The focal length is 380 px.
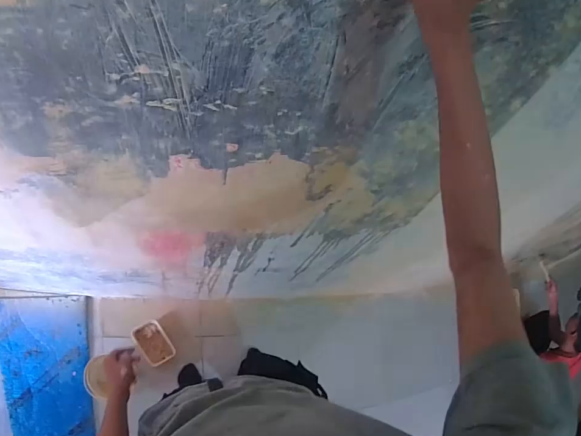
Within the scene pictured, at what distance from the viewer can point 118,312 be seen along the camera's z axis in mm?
1363

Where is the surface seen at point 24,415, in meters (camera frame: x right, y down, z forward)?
(-1.009, 0.841, 1.076)

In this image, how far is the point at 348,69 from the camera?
433 mm

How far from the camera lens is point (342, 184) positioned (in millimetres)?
702

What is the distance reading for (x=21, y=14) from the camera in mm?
266

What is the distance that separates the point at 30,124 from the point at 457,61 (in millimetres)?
533

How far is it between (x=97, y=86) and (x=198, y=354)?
1.23 metres

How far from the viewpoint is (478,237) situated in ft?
1.12

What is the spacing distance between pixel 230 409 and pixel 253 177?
1.251ft

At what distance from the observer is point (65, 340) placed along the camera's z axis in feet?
4.08

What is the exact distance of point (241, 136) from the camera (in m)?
0.53

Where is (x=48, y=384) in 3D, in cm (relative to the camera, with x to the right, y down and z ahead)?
(-91.0, 68.8, 115.0)

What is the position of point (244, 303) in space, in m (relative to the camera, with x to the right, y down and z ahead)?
(-0.180, 0.352, 1.517)

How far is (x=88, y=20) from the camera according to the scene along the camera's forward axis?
30.3 centimetres

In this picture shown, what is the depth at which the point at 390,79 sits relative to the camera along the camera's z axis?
1.506 feet

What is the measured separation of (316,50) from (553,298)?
5.836 ft
